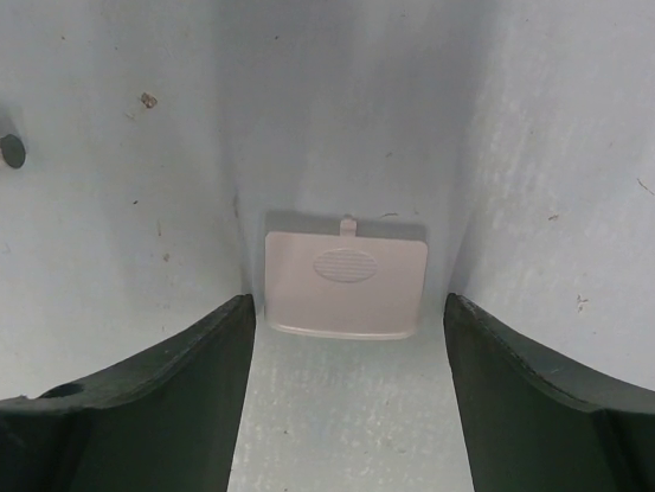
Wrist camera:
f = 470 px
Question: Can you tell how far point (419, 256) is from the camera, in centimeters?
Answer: The z-distance from the camera to point (419, 256) is 14.2 centimeters.

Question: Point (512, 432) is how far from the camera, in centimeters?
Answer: The distance between the lens and point (512, 432) is 8.5 centimeters.

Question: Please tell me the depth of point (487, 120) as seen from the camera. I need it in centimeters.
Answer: The z-distance from the camera to point (487, 120) is 12.4 centimeters.

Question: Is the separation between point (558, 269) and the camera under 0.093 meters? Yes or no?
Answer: No

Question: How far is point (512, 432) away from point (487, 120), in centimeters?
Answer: The straight-line distance between point (512, 432) and point (487, 120) is 8.0 centimeters.

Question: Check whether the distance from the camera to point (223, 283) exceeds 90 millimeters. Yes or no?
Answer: Yes

